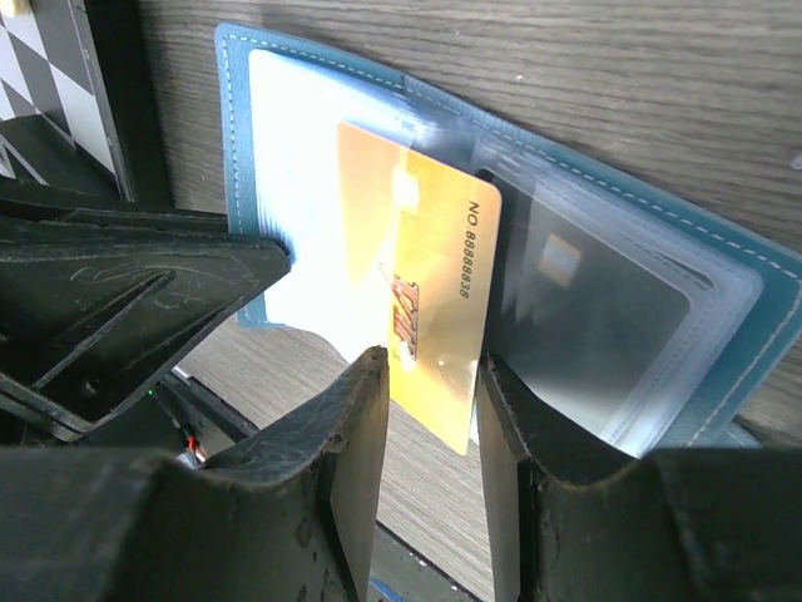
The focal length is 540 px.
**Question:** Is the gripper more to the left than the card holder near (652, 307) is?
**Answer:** Yes

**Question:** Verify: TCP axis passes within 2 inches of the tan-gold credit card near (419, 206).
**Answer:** Yes

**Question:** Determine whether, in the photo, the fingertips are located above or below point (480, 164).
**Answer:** Below

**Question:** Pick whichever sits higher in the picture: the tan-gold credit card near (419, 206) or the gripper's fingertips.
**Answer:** The tan-gold credit card near (419, 206)

